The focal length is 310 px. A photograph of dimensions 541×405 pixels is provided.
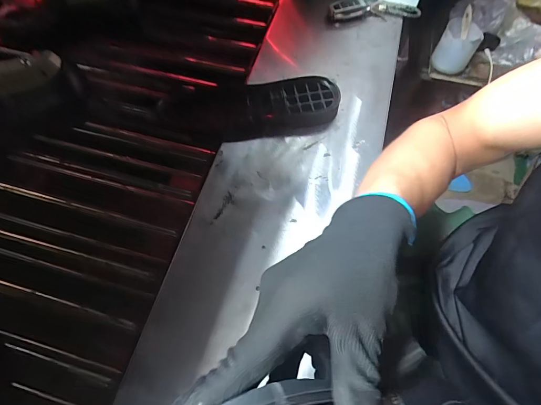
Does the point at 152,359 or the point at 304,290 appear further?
the point at 152,359

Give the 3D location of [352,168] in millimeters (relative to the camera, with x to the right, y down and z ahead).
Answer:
(118, -49, 452)

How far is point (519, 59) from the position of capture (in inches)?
31.73

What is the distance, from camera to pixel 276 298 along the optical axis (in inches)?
6.94

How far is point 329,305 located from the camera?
0.574 feet

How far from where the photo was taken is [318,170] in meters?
0.45

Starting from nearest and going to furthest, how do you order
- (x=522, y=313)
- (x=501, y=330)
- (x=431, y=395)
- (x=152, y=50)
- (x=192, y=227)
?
(x=431, y=395), (x=522, y=313), (x=501, y=330), (x=192, y=227), (x=152, y=50)

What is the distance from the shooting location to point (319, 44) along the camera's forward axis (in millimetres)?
627

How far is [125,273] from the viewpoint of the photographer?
0.42 meters

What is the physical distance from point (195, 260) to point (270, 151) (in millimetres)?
187

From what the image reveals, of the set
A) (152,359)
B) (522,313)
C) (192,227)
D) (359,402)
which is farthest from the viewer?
(192,227)

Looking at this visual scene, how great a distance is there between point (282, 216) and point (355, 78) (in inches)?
10.94

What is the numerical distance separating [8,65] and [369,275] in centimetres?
55.2

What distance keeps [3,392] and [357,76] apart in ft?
2.13

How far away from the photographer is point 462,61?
0.80 metres

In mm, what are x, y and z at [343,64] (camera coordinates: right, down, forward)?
(124, -235, 535)

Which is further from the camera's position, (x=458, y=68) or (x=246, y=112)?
(x=458, y=68)

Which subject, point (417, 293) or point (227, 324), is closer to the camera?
point (227, 324)

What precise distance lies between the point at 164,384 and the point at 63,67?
45.6 centimetres

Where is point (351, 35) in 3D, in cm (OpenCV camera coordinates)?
(15.2, -31.3, 58.7)

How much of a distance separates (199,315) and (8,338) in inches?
9.67

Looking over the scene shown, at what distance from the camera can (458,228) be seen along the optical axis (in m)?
0.45

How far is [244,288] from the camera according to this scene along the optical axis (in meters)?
0.38
